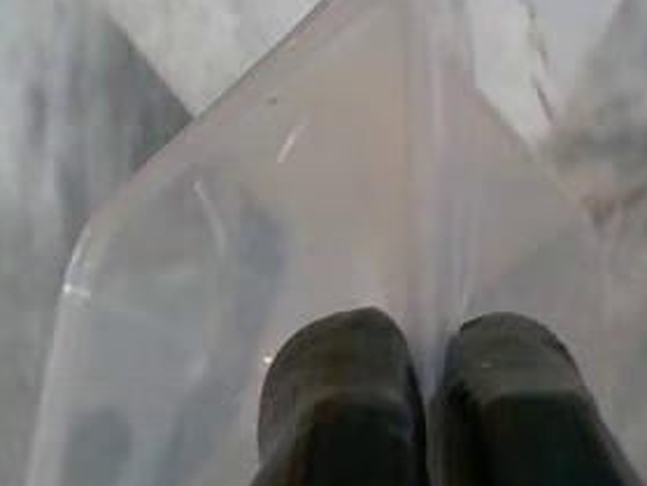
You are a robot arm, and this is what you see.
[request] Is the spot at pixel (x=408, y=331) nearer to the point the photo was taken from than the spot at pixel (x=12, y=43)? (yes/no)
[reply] Yes.
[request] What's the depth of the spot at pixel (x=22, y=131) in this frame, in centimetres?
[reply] 63.7
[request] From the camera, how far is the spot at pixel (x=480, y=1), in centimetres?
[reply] 70.5
